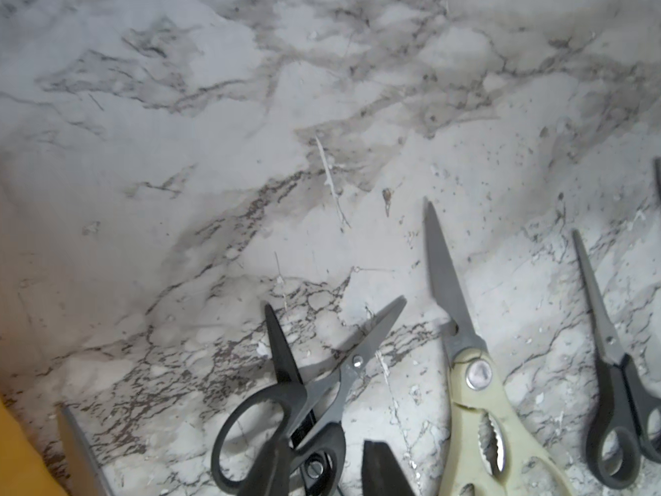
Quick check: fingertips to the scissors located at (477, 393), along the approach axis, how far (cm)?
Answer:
6.3 centimeters
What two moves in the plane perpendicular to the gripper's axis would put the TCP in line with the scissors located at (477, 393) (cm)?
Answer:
Right 7.8 centimeters and down 4.2 centimeters
